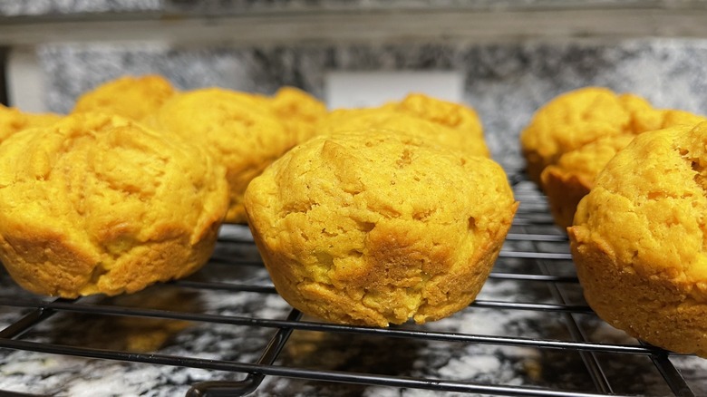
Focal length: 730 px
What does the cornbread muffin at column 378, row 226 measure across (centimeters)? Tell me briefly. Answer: Maybe 6.9 centimetres.
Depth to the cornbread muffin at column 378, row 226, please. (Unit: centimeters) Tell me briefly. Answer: The cornbread muffin at column 378, row 226 sits about 18.9 centimetres away.
